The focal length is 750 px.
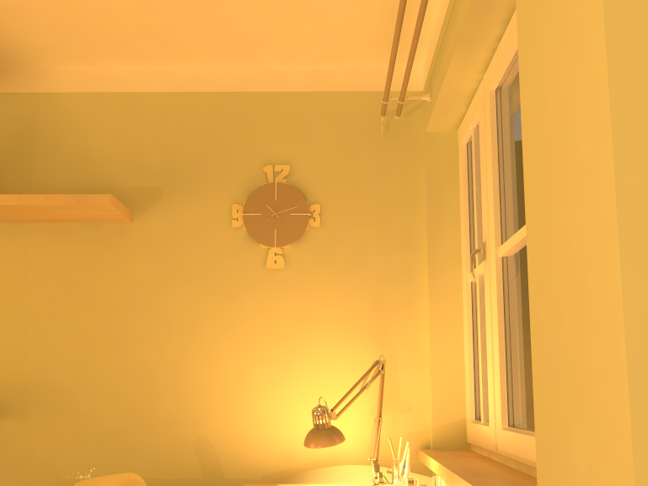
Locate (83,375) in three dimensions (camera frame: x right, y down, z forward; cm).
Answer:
(-95, 52, 294)

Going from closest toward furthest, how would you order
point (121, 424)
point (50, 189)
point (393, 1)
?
point (393, 1), point (121, 424), point (50, 189)

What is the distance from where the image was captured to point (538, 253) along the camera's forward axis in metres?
1.37

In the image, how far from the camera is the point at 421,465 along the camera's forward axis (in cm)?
285

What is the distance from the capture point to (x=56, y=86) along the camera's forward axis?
318 centimetres

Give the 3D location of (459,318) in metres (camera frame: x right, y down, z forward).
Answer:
(0.53, 0.30, 2.91)

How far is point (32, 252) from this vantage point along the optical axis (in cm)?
304

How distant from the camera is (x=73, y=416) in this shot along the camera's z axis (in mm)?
2905

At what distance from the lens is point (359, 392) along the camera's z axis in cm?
268

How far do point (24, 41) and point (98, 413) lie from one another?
148 centimetres

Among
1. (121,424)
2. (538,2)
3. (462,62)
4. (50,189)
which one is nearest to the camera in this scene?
(538,2)

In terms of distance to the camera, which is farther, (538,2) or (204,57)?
(204,57)

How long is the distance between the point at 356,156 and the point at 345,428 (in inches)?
43.4

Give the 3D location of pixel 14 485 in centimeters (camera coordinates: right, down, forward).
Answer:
(-119, 94, 286)

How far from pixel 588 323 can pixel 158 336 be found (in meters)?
2.15

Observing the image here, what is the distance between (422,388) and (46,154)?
1.81 metres

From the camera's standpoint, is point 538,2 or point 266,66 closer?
point 538,2

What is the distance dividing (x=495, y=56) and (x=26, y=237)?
197 centimetres

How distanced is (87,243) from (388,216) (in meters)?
1.23

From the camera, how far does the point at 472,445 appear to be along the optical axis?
279 centimetres

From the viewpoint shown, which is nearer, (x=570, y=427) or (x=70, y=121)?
(x=570, y=427)

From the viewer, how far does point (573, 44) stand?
1.18 meters

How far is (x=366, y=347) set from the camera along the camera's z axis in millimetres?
2945
